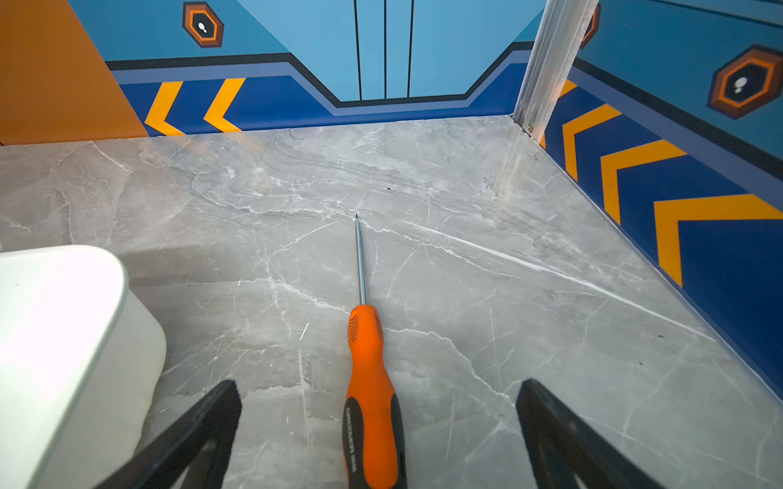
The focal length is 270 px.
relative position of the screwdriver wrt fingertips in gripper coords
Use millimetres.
6 millimetres to the left, 42 millimetres down, 10 millimetres forward.
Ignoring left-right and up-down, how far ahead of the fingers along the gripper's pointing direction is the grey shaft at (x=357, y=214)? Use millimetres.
Around 187 millimetres.
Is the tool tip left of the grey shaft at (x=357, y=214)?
No.
